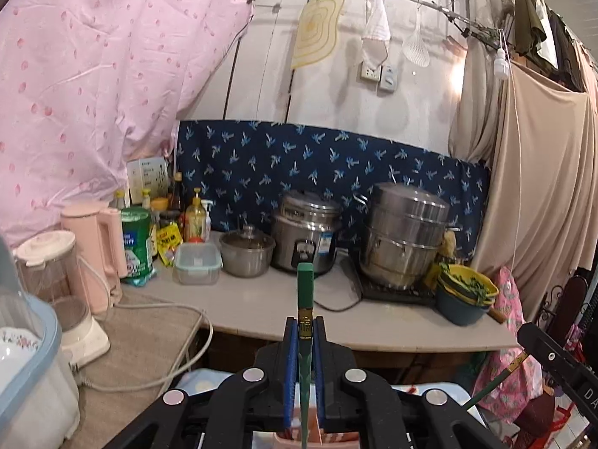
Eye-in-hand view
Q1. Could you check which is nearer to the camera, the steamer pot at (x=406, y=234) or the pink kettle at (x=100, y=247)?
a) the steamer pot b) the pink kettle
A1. b) the pink kettle

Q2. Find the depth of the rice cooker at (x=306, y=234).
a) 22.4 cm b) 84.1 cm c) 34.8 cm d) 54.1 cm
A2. b) 84.1 cm

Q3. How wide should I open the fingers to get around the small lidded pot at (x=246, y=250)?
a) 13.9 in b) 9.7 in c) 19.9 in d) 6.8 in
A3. d) 6.8 in

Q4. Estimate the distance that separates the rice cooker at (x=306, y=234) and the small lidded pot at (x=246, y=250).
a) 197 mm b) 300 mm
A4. a) 197 mm

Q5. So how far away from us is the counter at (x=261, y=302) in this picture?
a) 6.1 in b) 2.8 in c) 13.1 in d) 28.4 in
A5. d) 28.4 in

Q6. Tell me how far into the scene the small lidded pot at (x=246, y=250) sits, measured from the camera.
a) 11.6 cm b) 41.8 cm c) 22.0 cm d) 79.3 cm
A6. d) 79.3 cm

